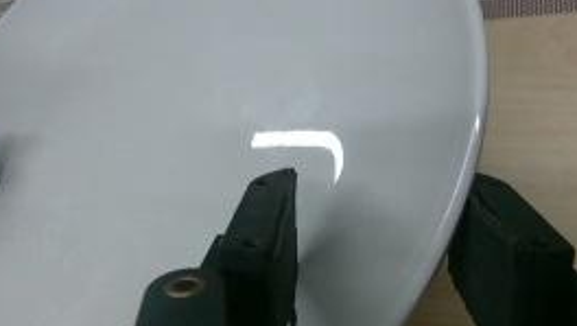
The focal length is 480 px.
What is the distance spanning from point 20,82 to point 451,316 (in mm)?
176

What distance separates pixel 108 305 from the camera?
0.123 meters

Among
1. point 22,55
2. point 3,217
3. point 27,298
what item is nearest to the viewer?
point 27,298

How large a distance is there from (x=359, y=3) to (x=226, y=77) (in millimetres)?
46

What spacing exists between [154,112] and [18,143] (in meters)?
0.057

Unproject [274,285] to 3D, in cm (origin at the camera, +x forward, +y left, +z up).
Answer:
(7.2, 0.2, -1.9)

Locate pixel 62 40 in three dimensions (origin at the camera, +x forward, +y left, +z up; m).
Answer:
(0.183, 0.082, 0.045)

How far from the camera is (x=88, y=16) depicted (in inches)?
7.15

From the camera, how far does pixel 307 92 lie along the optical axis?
0.126 meters

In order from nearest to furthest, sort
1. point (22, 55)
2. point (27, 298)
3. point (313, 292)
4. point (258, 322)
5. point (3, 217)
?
point (258, 322), point (313, 292), point (27, 298), point (3, 217), point (22, 55)

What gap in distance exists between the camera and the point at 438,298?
0.162 m

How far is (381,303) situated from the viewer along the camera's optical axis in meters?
0.085

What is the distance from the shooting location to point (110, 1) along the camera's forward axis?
179 mm

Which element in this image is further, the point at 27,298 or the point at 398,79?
the point at 27,298

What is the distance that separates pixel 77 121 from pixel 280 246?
120 millimetres

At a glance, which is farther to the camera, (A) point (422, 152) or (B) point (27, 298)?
(B) point (27, 298)

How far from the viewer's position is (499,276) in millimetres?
72

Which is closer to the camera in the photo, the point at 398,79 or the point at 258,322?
the point at 258,322

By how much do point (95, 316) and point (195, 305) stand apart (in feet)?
0.227

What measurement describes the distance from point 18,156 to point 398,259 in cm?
14.4

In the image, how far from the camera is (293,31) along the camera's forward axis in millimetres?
136

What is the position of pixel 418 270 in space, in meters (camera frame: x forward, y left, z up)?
(0.085, -0.024, -0.020)

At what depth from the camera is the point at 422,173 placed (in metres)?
0.092
